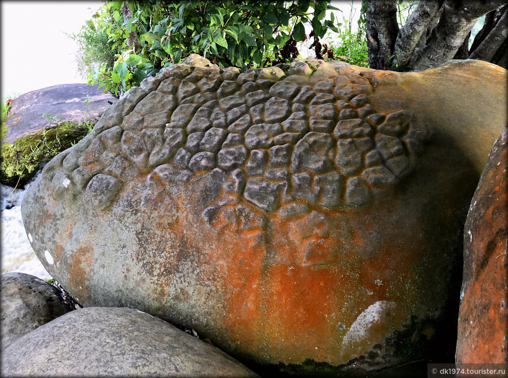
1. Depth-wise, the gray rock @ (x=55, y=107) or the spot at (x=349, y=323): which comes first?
the spot at (x=349, y=323)
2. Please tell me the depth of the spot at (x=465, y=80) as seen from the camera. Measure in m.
2.27 m
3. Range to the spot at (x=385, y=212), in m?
2.02 m
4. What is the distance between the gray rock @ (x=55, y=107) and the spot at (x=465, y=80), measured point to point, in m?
3.13 m
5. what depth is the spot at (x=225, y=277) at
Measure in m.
2.02 m
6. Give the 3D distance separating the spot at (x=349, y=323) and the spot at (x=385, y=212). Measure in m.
0.41 m
